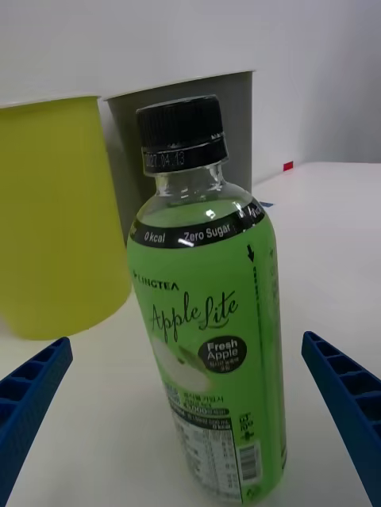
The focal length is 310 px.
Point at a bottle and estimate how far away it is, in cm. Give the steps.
Location: (208, 341)
Opposite edges: (139, 308), (279, 296)
Apparent size = √((279 − 139)² + (308 − 296)²) = 141 px
Actual size ≈ 5.7 cm
Distance from the camera = focal length × actual size / apparent size = 310 × 5.7 / 141 = 12.5 cm
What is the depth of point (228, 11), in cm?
57.2
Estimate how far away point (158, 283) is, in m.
0.112
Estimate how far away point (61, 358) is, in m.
0.144
